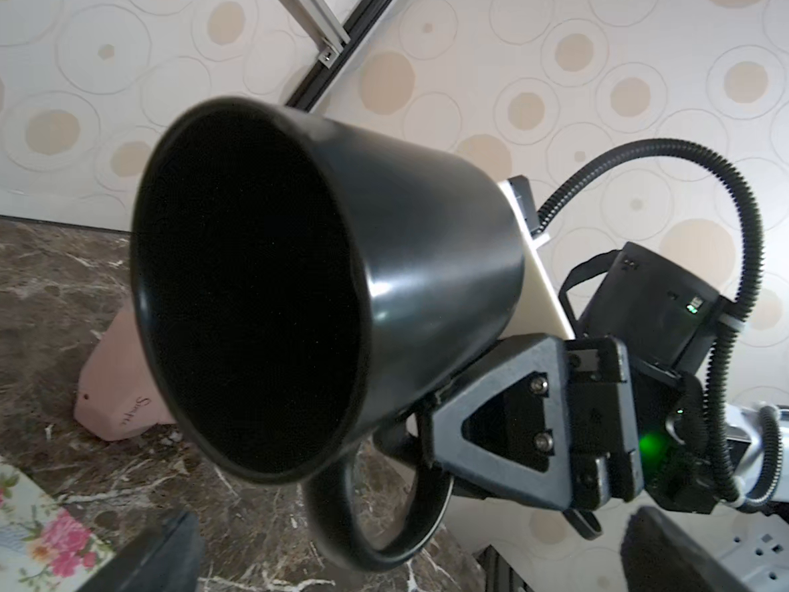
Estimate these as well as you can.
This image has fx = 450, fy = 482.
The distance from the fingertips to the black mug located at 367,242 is 6 cm.
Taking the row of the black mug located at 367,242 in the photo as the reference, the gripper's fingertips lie below it.
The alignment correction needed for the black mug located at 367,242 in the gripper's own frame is 1 cm to the left and 6 cm up.
